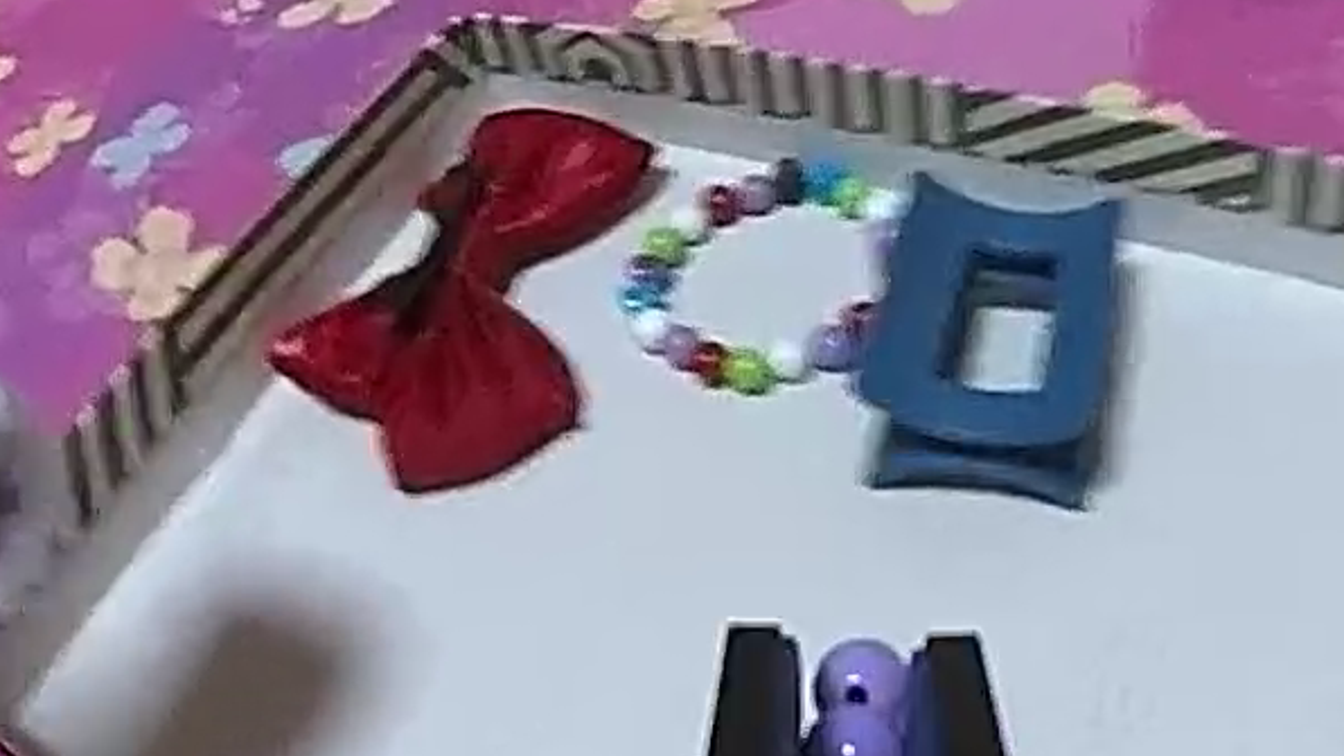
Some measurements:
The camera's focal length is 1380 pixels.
**Question:** If a sheet were pulled sideways across the picture so it covered the red bow before the blue clip, which side would it come from, right or left?
Options: right | left
**Answer:** left

**Question:** Viewed from the camera, which direction does the red bow move if it trades places with the blue clip: right or left?
Options: right | left
**Answer:** right

